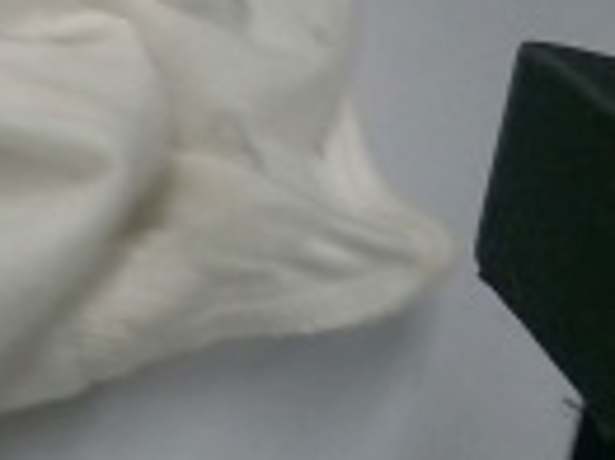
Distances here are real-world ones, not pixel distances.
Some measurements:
point-to-point distance pixel (194, 204)–pixel (124, 363)	2.7 centimetres
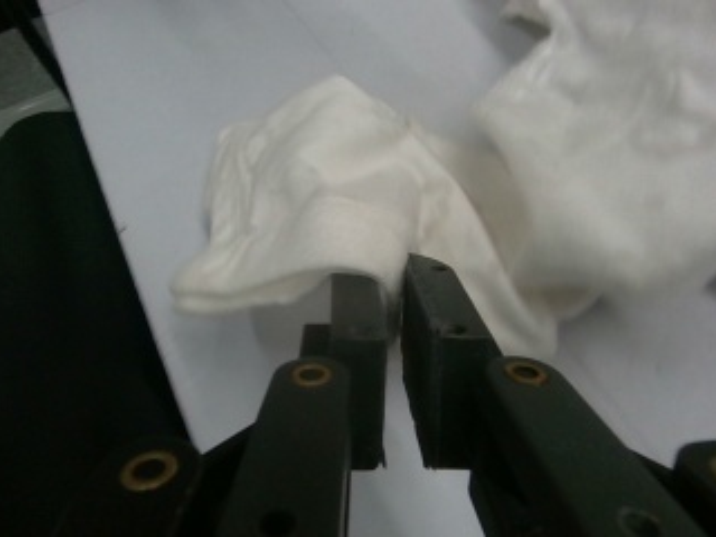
point-to-point distance pixel (305, 394)–pixel (135, 144)	16.7 centimetres
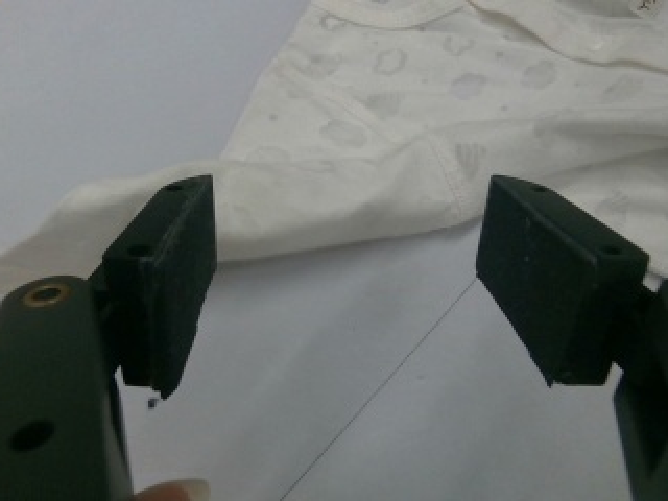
point-to-point distance pixel (454, 57)–pixel (395, 378)	16.3 centimetres
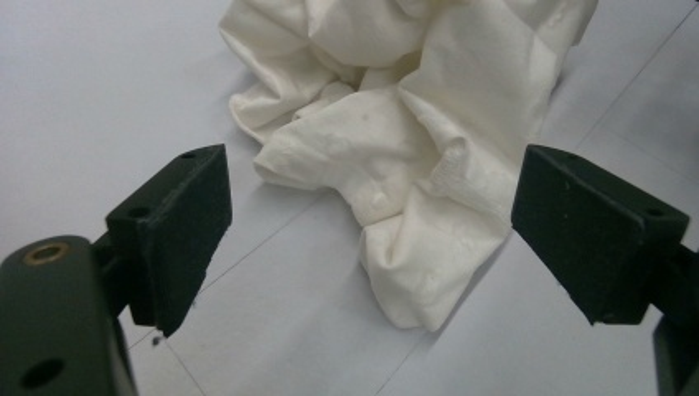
point-to-point distance pixel (457, 276)–pixel (635, 81)	25.4 centimetres
